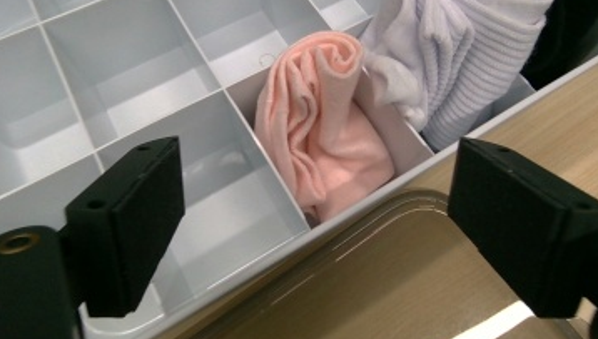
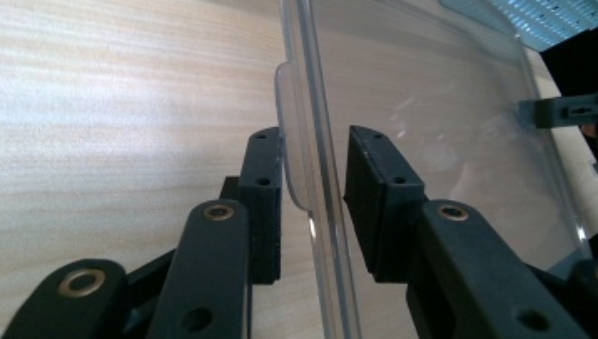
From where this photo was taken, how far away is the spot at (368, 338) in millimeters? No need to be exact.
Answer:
~138mm
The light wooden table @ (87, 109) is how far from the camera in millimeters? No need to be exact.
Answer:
~111mm
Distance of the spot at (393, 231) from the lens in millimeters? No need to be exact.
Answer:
~82mm
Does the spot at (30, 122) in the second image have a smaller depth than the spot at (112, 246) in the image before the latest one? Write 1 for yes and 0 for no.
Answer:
0
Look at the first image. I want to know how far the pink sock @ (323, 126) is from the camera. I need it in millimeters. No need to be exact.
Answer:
~160mm
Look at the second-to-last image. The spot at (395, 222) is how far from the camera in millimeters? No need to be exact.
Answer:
~201mm
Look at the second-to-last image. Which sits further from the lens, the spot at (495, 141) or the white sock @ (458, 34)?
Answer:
the spot at (495, 141)
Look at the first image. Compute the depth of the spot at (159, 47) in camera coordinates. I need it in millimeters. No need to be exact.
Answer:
~224mm
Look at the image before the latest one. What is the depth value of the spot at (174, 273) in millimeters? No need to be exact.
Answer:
~186mm
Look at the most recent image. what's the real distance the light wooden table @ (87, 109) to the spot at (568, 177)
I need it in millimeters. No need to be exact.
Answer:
~423mm
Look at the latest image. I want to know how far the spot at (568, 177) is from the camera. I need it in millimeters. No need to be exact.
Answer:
~366mm
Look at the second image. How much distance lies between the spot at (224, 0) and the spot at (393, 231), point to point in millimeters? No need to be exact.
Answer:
~134mm
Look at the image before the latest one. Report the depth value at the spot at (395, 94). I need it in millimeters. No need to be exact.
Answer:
~145mm
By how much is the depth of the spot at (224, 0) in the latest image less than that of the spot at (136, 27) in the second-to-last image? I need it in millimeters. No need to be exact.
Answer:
40mm
